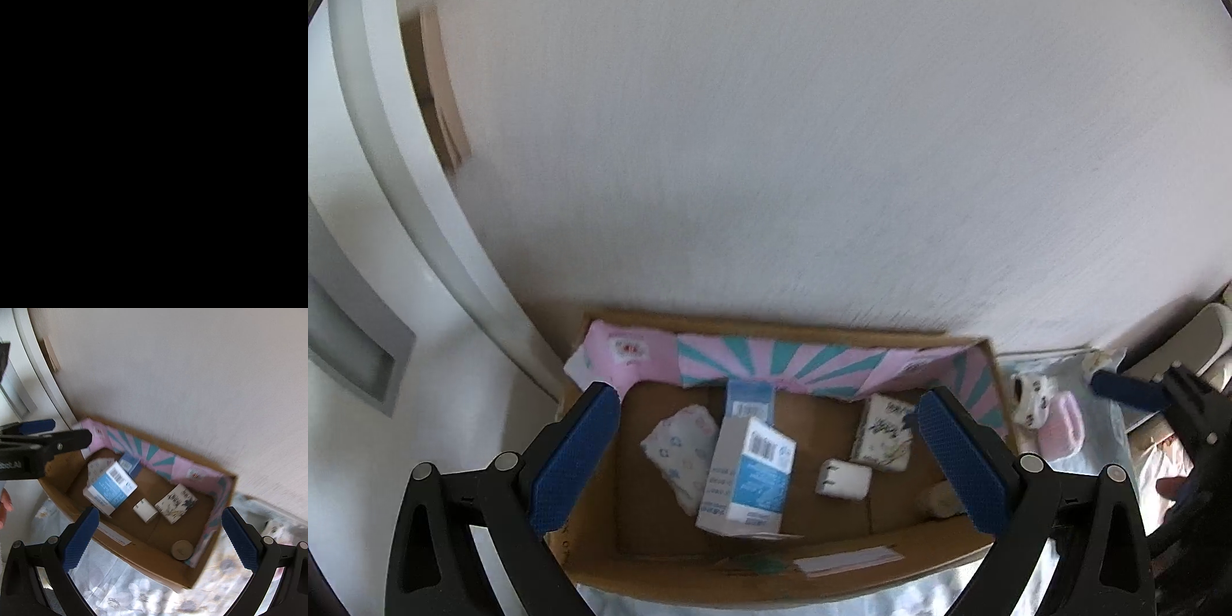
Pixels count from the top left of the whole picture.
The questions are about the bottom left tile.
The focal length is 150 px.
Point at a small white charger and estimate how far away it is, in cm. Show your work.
Location: (146, 510)
Edges: (137, 502), (153, 518)
Size in the image = √((153 − 137)² + (518 − 502)²) = 23 px
Real size ≈ 4.0 cm
Distance from the camera = focal length × real size ÷ size in the image = 150 × 4.0 ÷ 23 = 26.1 cm
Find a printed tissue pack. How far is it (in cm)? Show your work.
Location: (176, 503)
Edges: (163, 515), (189, 490)
Size in the image = √((189 − 163)² + (515 − 490)²) = 36 px
Real size ≈ 6.6 cm
Distance from the camera = focal length × real size ÷ size in the image = 150 × 6.6 ÷ 36 = 27.5 cm
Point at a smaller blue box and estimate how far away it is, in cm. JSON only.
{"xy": [130, 464], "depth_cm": 30.0}
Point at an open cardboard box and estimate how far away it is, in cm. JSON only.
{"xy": [149, 565], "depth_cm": 15.7}
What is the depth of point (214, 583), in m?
0.192
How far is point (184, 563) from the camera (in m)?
0.215
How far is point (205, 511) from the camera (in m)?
0.265
